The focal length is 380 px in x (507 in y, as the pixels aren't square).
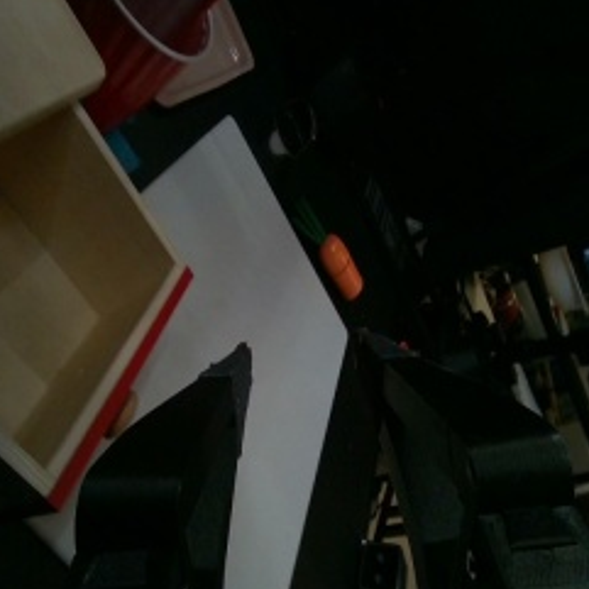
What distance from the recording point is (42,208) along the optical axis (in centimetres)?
23.8

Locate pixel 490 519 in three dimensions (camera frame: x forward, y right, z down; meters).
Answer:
(0.070, 0.036, 0.031)

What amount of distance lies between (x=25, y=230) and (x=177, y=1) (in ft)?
0.57

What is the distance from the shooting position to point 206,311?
35.9 cm

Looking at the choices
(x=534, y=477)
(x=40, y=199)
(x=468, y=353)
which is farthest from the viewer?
(x=468, y=353)

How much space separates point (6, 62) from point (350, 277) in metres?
0.45

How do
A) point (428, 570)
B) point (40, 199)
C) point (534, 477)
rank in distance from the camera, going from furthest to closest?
point (40, 199) > point (428, 570) > point (534, 477)

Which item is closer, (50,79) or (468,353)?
(50,79)

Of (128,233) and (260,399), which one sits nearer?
(128,233)

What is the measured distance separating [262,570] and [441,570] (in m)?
0.28

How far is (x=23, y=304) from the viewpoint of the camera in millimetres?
240

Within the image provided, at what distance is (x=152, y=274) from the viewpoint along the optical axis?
0.772 feet

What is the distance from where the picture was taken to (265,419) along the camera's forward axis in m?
0.39

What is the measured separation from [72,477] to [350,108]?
603 mm

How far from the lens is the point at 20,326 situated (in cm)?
23.6

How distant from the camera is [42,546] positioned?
0.22 m

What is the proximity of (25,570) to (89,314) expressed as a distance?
0.393 ft

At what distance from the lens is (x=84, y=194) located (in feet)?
0.73

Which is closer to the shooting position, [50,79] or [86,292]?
[50,79]

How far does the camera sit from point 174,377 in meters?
0.32

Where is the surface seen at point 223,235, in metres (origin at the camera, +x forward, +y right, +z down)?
(0.401, -0.074, -0.046)

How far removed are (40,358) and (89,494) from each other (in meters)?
0.21

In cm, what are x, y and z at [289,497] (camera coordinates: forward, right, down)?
(38.2, -0.5, 15.2)
